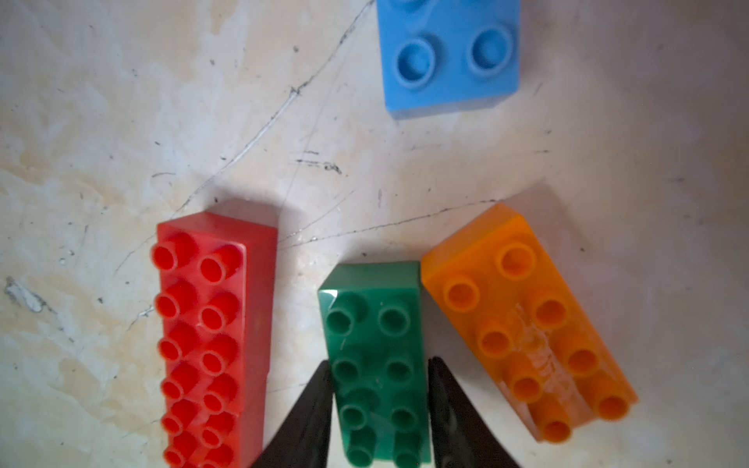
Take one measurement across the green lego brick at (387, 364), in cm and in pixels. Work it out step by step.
True size ≈ 3.1 cm
Edges: (330, 369), (424, 362)
Size in pixels = √((424 − 330)² + (369 − 362)²) = 94 px
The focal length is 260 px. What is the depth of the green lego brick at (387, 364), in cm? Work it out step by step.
Distance from the camera = focal length × true size / size in pixels = 260 × 3.1 / 94 = 8.6 cm
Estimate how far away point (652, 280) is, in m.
0.088
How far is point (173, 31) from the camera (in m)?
0.091
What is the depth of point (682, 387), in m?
0.095
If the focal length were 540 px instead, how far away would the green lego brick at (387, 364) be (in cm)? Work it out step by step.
Distance from the camera = focal length × true size / size in pixels = 540 × 3.1 / 94 = 17.8 cm
